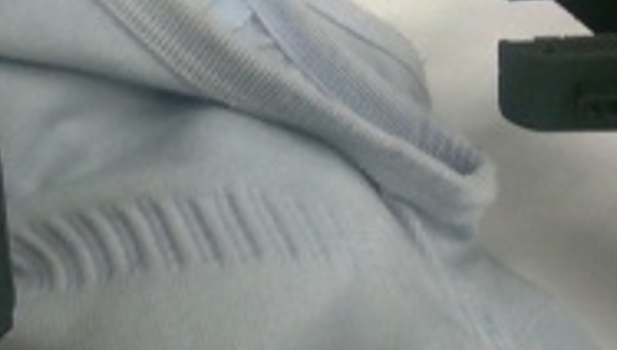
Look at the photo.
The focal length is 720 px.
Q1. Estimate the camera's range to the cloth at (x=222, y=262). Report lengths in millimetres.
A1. ~125 mm

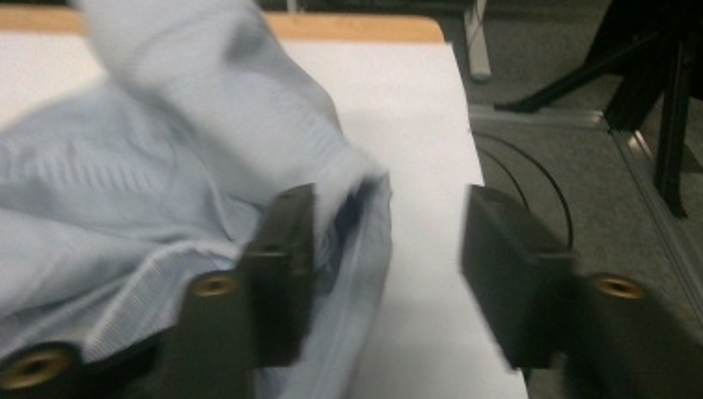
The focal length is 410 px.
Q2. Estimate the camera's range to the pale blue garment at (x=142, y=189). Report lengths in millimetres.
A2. ~215 mm

